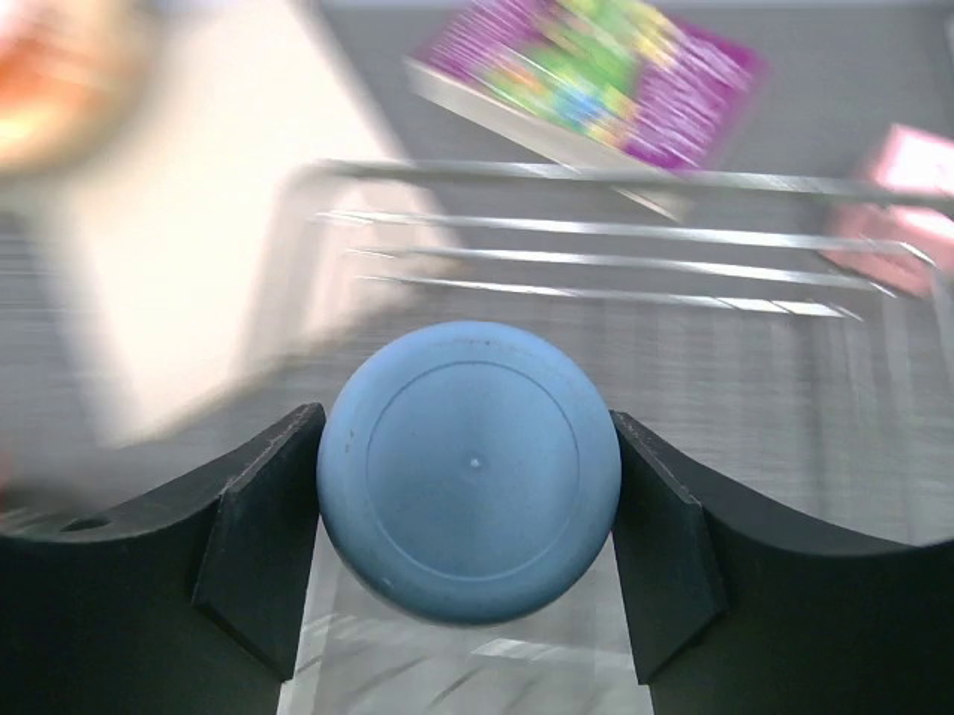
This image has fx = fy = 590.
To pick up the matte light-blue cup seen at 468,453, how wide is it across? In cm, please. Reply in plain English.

About 5.3 cm.

